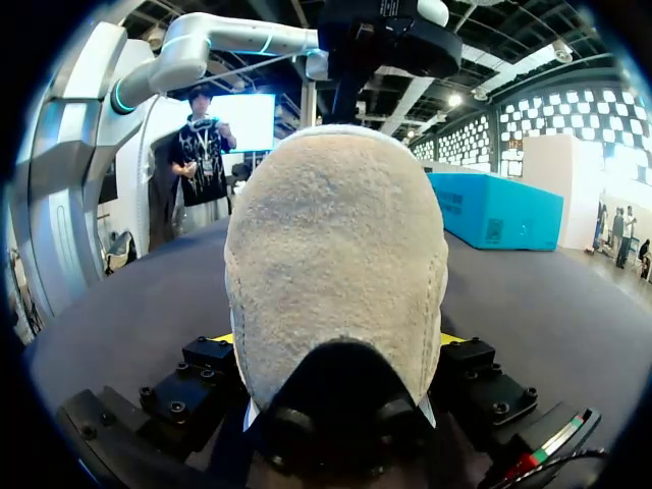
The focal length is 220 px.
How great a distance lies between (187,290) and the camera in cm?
19.6

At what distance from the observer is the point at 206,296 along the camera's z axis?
18.9 centimetres

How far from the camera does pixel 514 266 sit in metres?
0.264

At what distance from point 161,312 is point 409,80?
21.059 ft

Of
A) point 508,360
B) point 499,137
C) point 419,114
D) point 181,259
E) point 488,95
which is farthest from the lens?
point 419,114

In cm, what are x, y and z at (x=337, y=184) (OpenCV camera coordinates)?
(-0.1, -1.7, 5.5)

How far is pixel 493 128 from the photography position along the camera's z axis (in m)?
4.338

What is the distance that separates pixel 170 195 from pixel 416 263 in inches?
114.28

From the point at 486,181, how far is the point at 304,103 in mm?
6059

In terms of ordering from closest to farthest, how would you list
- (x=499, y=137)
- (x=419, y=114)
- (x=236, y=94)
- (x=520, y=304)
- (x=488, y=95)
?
(x=520, y=304)
(x=236, y=94)
(x=488, y=95)
(x=499, y=137)
(x=419, y=114)

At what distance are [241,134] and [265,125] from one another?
0.251 meters

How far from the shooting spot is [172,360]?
10.4cm

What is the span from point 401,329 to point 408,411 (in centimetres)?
2.4

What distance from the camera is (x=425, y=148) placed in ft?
20.970

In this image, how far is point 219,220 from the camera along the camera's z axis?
1.887 ft

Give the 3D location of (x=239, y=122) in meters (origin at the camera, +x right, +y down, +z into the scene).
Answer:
(-0.991, -1.263, 1.681)

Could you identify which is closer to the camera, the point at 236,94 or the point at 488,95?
the point at 236,94

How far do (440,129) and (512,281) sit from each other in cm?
792.8

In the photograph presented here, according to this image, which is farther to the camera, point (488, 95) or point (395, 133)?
point (395, 133)

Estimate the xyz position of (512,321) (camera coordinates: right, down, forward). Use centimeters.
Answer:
(16.3, 6.7, 14.6)

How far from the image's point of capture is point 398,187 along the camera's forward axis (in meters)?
0.057

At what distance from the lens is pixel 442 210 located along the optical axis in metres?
0.492

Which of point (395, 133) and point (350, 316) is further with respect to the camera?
point (395, 133)
